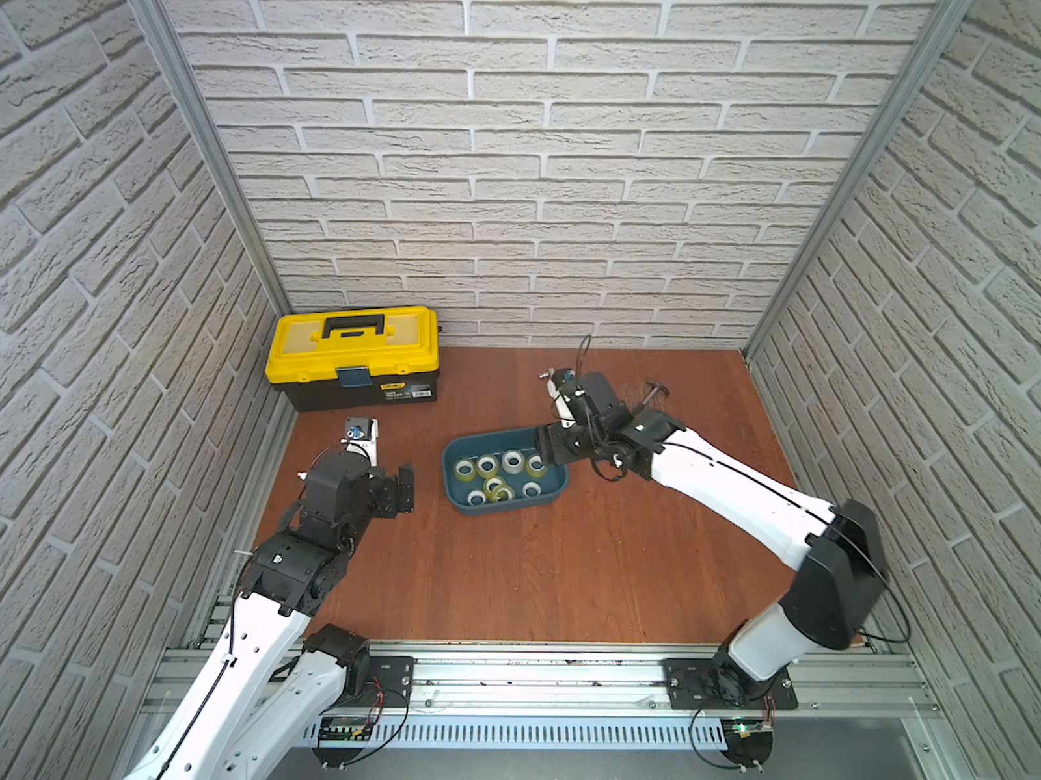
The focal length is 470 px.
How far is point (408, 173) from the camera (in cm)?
91.7
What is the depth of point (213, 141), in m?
0.846
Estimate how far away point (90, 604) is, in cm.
63.2
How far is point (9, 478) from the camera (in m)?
0.523
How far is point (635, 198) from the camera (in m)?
0.956
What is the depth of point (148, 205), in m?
0.719
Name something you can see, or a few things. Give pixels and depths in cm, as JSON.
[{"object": "right circuit board", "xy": [746, 738], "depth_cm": 72.2}, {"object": "yellow black toolbox", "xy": [324, 359], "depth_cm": 98.8}, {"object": "left green circuit board", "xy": [329, 728], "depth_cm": 73.8}]
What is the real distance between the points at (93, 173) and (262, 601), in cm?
59.9
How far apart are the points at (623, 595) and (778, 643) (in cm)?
31.2
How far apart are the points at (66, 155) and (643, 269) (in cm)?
100.2
